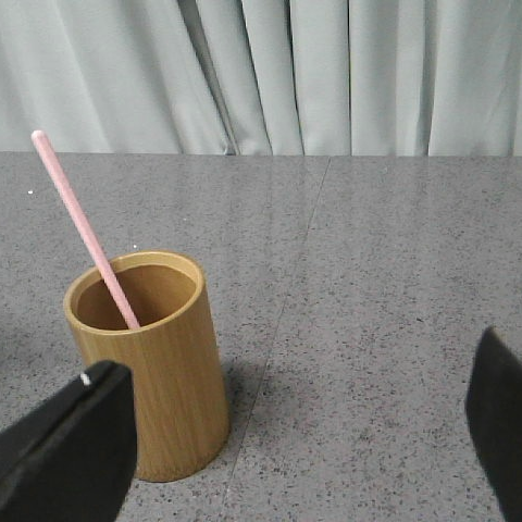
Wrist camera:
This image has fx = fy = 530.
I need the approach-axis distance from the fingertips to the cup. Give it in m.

about 0.166 m

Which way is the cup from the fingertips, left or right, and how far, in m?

0.070 m to the left

